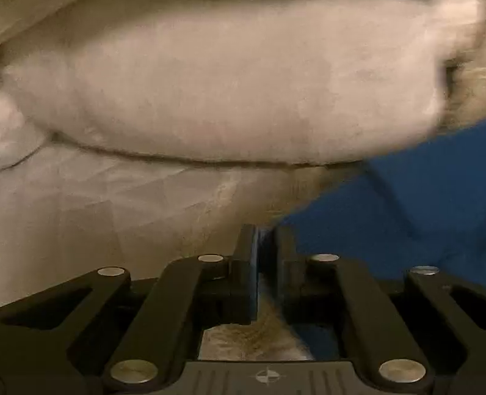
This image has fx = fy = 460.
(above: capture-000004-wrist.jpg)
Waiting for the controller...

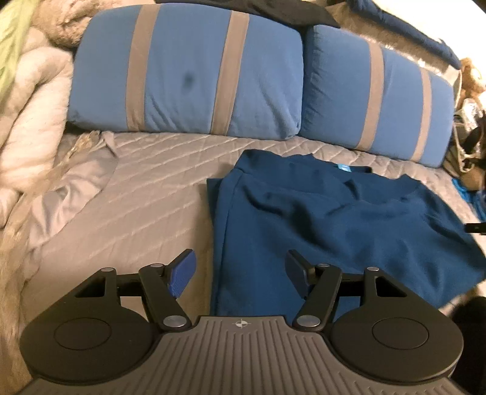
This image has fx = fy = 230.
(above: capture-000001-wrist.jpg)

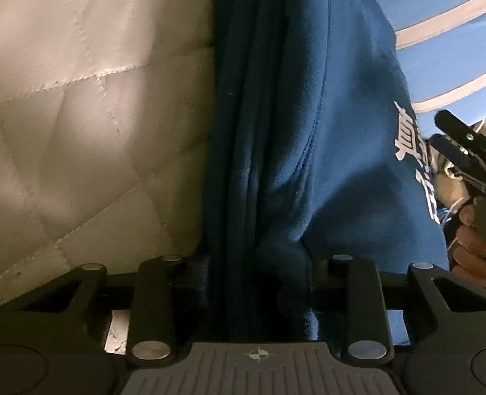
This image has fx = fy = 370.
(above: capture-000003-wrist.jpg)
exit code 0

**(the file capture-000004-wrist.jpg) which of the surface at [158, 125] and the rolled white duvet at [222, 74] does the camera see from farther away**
The surface at [158, 125].

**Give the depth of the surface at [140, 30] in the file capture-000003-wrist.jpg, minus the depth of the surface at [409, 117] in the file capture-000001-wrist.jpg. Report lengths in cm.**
-34.0 centimeters.

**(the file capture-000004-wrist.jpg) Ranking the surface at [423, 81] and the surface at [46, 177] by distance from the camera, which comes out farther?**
The surface at [46, 177].

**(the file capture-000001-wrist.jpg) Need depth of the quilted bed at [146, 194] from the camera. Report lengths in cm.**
34.1 centimeters.

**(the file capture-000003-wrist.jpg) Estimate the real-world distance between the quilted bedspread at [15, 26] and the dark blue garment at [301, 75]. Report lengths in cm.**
10.8 centimeters.

